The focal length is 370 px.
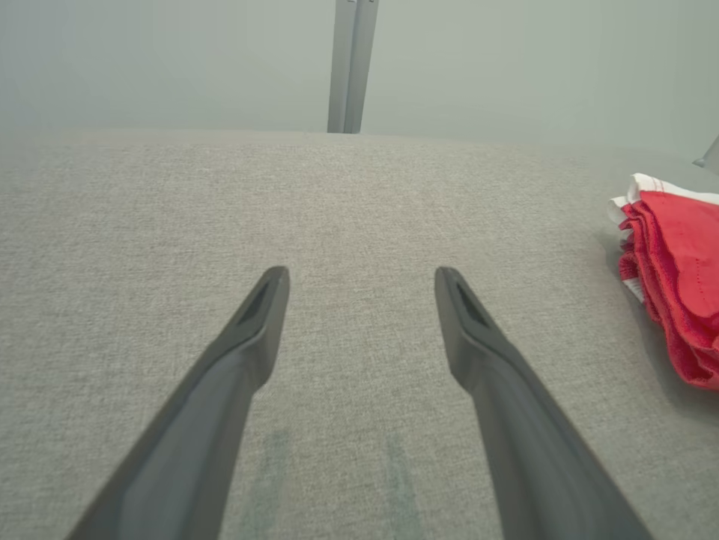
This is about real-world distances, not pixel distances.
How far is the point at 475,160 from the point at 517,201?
86 millimetres

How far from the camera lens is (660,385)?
7.62 inches

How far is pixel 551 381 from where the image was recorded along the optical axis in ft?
0.606

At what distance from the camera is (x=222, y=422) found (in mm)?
68

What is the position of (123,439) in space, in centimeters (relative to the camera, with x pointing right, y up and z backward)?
(-9.1, -6.6, -13.8)

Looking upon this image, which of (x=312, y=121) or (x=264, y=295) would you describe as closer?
(x=264, y=295)

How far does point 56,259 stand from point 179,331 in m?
0.093

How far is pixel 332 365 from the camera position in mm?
173

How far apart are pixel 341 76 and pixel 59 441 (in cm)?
65.9

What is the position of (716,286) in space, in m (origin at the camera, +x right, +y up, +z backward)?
(0.196, -0.009, -0.197)

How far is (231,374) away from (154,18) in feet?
2.187

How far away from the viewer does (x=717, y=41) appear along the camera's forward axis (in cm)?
71.9

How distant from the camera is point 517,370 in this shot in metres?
0.074

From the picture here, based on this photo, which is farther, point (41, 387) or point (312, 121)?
point (312, 121)

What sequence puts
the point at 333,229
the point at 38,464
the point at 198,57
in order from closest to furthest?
the point at 38,464 < the point at 333,229 < the point at 198,57

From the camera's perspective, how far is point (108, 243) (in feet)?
0.691

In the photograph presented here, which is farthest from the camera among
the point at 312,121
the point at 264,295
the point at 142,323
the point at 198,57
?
the point at 312,121

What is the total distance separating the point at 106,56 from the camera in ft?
1.768

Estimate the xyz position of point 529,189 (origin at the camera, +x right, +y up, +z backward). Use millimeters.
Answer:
(155, 74, -332)

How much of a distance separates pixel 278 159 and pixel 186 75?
1.335 ft

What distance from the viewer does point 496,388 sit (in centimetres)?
7.3

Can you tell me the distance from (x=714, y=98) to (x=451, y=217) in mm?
992
